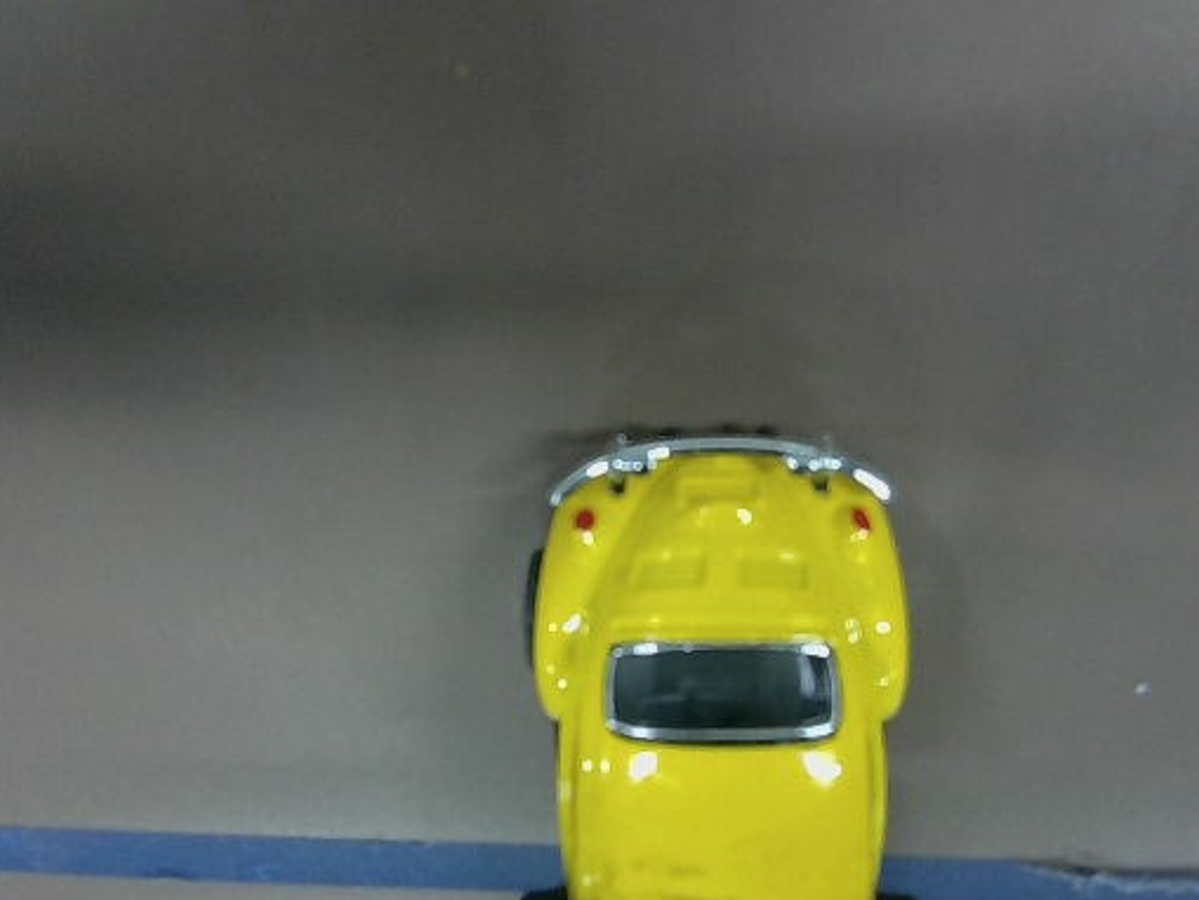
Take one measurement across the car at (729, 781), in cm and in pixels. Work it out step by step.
True span ≈ 4.0 cm
Endpoints: (556, 787), (886, 777)
Span in pixels = sqrt((886 - 556)^2 + (787 - 777)^2) = 330 px
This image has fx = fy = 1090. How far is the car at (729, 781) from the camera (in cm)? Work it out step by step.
Depth = focal length * true span / span in pixels = 1090 * 4.0 / 330 = 13.2 cm
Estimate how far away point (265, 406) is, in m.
0.144
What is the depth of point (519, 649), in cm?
16.0
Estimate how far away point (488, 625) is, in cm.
15.8
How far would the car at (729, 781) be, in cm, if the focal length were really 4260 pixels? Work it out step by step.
Depth = focal length * true span / span in pixels = 4260 * 4.0 / 330 = 51.6 cm
